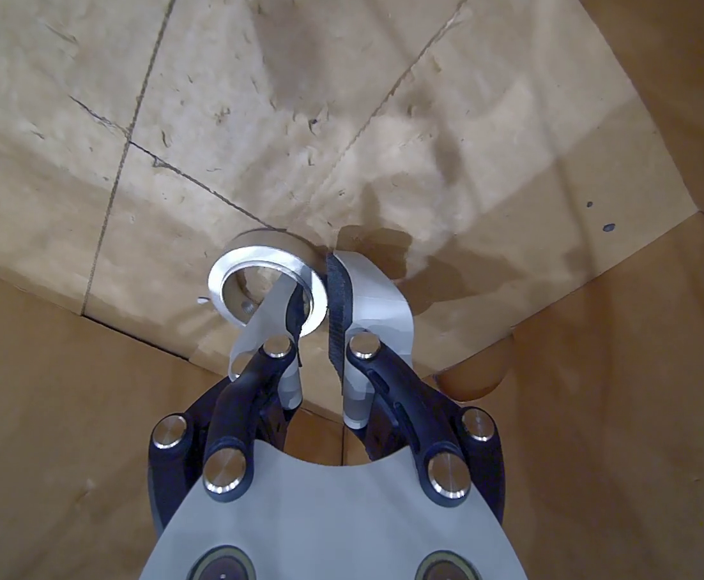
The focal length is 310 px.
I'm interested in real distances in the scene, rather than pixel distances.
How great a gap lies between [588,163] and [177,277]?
171 mm

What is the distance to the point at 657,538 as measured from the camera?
3.42 inches

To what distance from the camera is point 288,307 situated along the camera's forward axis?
99mm

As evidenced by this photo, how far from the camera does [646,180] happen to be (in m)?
0.10

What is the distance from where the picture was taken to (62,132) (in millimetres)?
93

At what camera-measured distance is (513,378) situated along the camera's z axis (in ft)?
0.48

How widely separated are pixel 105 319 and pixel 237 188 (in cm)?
11.4

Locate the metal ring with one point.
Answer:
(224, 277)

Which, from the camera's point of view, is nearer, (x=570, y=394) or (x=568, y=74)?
(x=568, y=74)

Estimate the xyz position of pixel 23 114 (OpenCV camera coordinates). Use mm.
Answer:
(-108, -57, 88)

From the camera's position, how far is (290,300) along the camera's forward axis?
10.1 centimetres

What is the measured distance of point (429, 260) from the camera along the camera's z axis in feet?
0.42

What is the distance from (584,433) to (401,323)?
9.0cm

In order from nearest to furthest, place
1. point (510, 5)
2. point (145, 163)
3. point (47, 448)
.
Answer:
point (510, 5) < point (145, 163) < point (47, 448)

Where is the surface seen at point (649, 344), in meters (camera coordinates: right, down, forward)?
(0.111, 0.021, 0.109)

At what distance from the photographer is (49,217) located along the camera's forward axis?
0.12 meters

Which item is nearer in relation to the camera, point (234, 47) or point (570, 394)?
point (234, 47)

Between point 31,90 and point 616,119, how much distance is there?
187 mm
